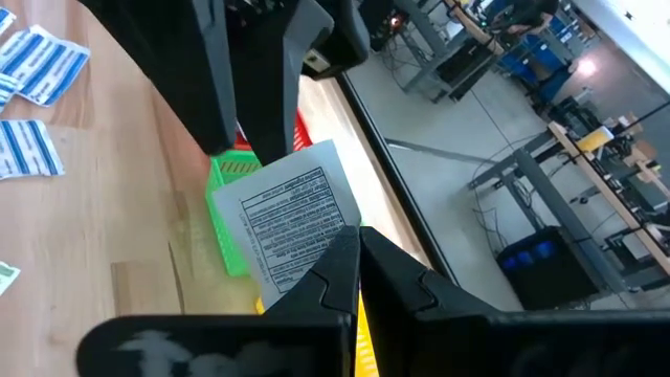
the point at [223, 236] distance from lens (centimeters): 30.6
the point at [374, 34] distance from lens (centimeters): 340.1
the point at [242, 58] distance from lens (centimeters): 17.1
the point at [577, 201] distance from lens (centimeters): 324.6
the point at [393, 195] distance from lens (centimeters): 55.5
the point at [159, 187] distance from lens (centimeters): 31.2
